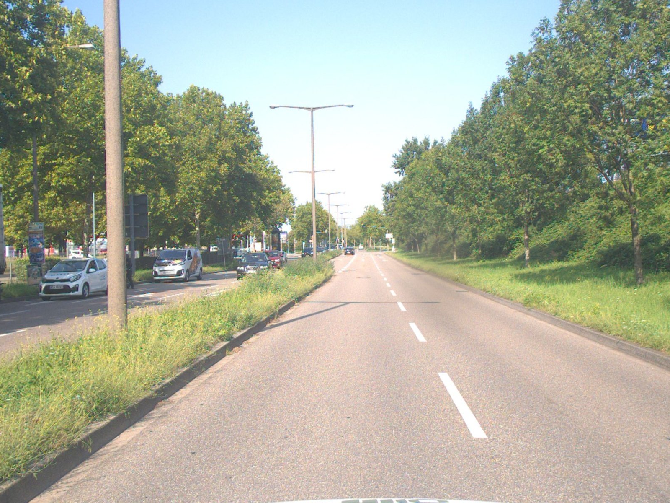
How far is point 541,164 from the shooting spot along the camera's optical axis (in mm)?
19821

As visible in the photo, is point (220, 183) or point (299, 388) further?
point (220, 183)

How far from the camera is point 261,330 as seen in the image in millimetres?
12902

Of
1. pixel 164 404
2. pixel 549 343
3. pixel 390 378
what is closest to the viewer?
pixel 164 404

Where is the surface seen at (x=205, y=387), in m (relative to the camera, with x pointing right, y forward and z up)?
(-1.45, 7.68, -1.46)

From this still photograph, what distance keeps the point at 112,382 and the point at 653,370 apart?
673 centimetres

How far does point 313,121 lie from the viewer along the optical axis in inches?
1690

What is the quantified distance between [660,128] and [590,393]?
512 inches

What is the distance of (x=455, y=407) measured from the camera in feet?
21.7

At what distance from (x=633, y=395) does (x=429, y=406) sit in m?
2.30

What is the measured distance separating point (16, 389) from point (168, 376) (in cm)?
161

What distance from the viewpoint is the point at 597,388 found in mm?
7585

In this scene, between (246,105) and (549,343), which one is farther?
(246,105)

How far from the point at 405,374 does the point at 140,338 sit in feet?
10.6

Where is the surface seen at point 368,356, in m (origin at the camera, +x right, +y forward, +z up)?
(0.50, 10.03, -1.48)

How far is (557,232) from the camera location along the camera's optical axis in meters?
46.3

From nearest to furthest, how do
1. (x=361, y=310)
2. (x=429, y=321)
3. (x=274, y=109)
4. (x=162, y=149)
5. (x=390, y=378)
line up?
(x=390, y=378) → (x=429, y=321) → (x=361, y=310) → (x=162, y=149) → (x=274, y=109)

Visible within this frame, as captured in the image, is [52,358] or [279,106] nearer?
[52,358]

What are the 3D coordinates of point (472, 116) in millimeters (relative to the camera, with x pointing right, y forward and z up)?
(7042, 34325, 6556)

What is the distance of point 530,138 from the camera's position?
19438mm

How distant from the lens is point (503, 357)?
9798 millimetres

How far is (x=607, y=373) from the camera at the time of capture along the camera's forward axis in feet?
28.1

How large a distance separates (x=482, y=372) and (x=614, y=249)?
70.8ft
